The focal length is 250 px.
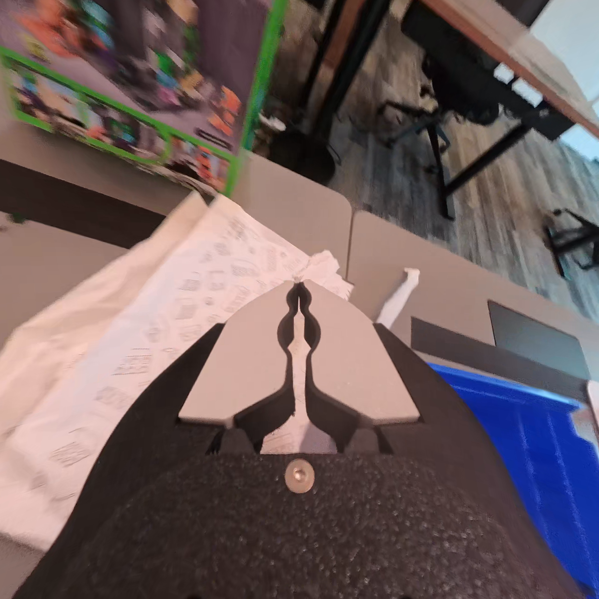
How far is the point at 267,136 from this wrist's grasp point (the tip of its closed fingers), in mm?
1496

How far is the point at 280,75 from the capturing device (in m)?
1.644

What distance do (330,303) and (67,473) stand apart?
166mm

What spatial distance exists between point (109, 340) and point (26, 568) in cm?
13.2

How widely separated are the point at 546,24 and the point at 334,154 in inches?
139.15

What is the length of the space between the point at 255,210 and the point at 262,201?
0.019 m

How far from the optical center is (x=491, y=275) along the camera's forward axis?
0.460m

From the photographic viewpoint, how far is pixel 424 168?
75.09 inches

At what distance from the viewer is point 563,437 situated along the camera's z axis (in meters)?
0.241

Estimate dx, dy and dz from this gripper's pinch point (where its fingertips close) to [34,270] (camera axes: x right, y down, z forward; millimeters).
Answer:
(-206, -14, 50)

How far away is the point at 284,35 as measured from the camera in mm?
1849

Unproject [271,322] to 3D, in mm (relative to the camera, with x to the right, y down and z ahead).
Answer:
(-11, 9, 96)

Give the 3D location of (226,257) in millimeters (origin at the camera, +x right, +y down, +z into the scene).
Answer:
(-66, -38, 228)

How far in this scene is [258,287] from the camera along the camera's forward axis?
0.792 ft

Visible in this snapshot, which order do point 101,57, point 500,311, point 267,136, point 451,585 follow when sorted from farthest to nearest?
1. point 267,136
2. point 500,311
3. point 101,57
4. point 451,585

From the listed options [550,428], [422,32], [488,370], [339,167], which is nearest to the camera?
[550,428]

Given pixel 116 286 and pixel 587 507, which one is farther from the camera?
pixel 587 507

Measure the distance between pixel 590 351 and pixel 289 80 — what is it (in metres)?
2.038

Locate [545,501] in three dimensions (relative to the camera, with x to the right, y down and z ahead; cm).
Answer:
(23.1, 18.9, 23.6)

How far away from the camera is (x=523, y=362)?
40.1 cm

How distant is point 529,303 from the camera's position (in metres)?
0.473

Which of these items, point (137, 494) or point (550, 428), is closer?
point (137, 494)

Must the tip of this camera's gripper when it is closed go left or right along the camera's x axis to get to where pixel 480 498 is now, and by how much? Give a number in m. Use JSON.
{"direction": "right", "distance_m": 0.036}

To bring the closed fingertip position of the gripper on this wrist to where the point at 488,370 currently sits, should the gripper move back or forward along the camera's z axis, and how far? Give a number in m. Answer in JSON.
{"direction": "forward", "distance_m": 0.219}

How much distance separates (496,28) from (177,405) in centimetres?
172.9

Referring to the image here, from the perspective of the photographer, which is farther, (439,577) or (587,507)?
(587,507)

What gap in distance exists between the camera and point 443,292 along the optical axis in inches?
15.29
